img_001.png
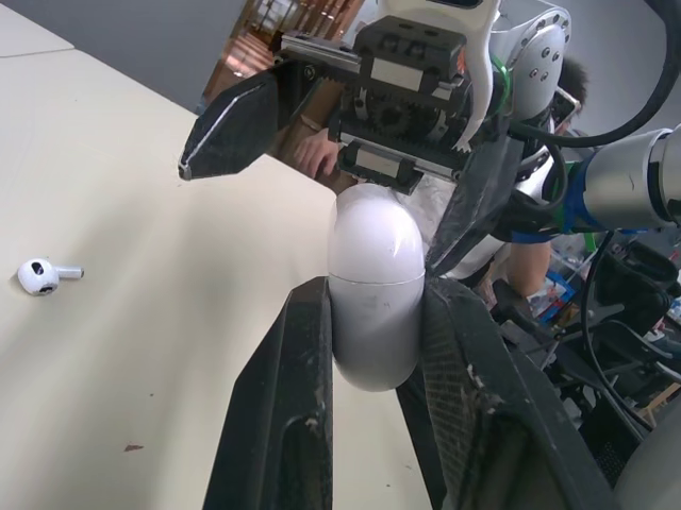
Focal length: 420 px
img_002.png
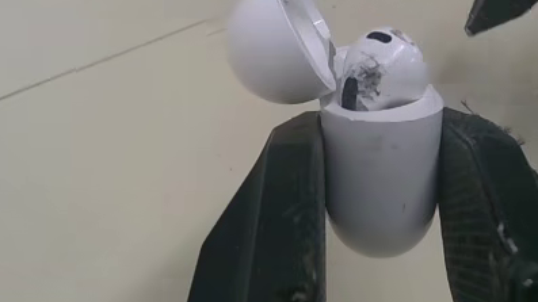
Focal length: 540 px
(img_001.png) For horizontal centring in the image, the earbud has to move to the right.
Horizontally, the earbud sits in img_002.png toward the right.
